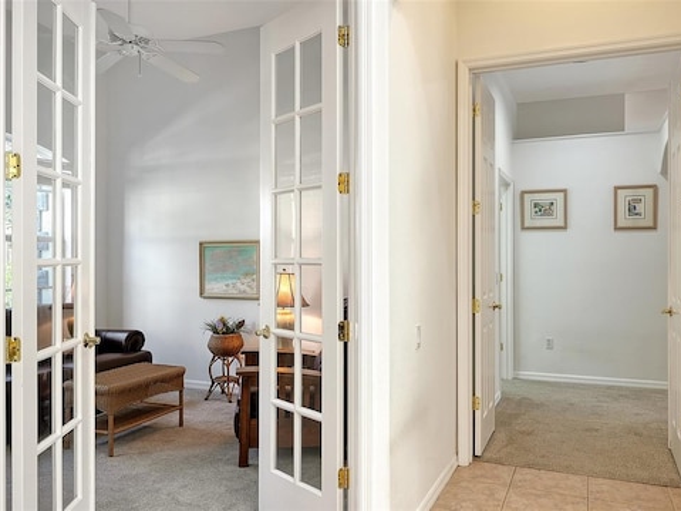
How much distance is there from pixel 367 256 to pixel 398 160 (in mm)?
510

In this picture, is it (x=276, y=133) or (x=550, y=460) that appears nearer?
(x=276, y=133)

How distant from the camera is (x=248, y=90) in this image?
5658mm

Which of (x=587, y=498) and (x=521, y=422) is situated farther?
(x=521, y=422)

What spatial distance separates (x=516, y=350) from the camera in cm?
597

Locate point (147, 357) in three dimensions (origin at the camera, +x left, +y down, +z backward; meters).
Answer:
(1.79, 0.95, -5.27)

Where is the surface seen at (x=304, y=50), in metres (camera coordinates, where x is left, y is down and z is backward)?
(0.15, -0.88, -2.42)

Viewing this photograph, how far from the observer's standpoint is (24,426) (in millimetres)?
1725

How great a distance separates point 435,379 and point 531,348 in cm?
339

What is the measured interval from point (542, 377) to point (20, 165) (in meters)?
5.40

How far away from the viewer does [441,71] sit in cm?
304

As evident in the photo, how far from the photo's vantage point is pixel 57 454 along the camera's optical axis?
198 centimetres

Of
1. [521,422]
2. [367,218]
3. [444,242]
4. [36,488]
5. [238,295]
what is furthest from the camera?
[238,295]

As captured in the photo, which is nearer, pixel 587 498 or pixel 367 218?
pixel 367 218

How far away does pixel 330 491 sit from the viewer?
2245 millimetres

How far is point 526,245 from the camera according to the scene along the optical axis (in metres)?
5.94

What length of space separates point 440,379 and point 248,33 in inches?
164

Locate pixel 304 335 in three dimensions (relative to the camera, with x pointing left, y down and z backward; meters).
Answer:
(0.15, 0.34, -2.40)

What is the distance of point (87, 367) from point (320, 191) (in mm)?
1137

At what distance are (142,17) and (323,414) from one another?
4138 mm

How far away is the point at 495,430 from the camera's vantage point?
4.04 metres

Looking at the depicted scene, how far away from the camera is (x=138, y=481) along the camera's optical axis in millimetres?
3287

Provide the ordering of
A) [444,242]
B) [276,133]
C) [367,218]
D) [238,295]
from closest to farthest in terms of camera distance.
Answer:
[367,218] → [276,133] → [444,242] → [238,295]
